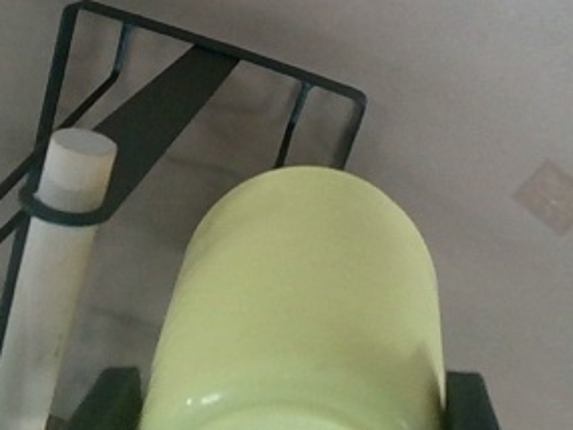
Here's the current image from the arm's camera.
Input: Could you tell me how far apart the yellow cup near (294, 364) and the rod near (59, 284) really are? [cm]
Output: About 6.7 centimeters.
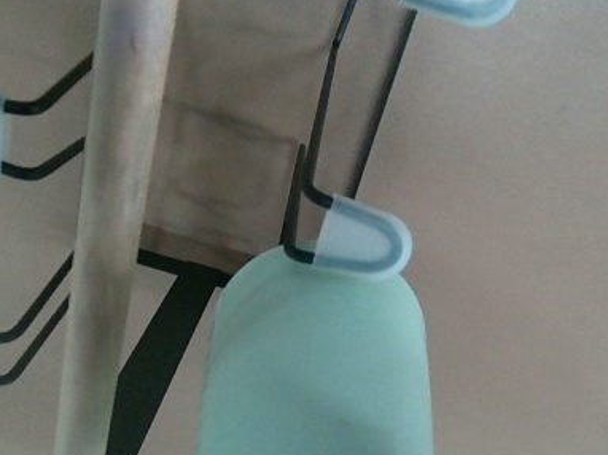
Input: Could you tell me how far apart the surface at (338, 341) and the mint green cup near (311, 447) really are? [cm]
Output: About 3.3 centimeters.
